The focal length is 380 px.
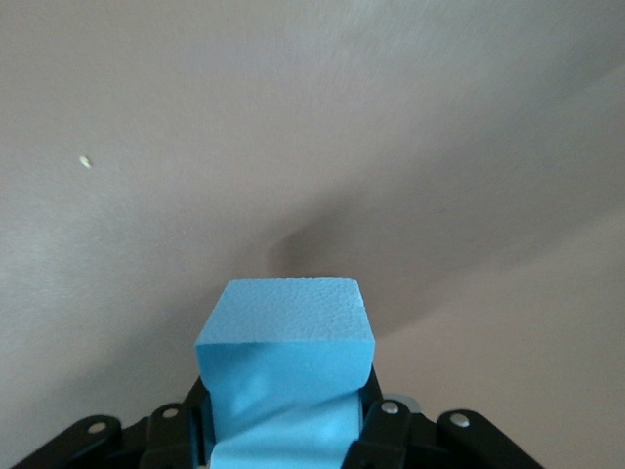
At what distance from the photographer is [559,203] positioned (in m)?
0.211

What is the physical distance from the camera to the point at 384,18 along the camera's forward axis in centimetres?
18.1

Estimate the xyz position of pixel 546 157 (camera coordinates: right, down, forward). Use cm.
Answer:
(12.6, -4.2, 20.3)

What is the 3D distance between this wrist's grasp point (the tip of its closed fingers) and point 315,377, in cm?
4.5

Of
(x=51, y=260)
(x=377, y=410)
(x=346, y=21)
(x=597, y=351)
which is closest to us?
(x=377, y=410)

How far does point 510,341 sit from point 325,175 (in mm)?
154

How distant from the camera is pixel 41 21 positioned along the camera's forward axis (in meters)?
0.174

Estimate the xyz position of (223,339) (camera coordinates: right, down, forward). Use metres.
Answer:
(-0.029, 0.033, 0.120)

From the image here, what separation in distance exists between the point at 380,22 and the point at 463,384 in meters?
0.215

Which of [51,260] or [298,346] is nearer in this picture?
[298,346]

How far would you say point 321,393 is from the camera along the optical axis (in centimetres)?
12.4

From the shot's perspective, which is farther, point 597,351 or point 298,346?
point 597,351

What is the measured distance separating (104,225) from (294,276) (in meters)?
0.105

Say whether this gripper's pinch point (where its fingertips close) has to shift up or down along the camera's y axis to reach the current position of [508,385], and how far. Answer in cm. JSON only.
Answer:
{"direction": "down", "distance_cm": 3.6}

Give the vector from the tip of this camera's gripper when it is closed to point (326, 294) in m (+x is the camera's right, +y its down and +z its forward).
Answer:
(0.015, -0.037, -0.019)

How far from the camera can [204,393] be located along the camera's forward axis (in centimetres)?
12.7

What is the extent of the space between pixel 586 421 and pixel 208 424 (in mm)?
259

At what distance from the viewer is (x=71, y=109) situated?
0.185 m

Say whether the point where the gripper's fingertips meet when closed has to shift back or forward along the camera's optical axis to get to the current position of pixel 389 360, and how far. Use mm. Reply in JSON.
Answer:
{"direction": "forward", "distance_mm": 67}

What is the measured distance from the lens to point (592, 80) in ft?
0.636

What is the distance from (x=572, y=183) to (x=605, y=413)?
0.534 ft

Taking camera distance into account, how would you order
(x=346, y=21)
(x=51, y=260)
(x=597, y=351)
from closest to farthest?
(x=346, y=21) < (x=51, y=260) < (x=597, y=351)

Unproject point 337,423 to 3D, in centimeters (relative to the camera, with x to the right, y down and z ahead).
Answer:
(0.8, 6.3, 12.7)

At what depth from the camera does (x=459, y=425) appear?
0.336 feet

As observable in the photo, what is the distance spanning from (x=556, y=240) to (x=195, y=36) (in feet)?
0.730

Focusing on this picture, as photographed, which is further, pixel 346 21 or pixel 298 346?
pixel 346 21

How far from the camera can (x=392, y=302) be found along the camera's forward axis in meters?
0.221
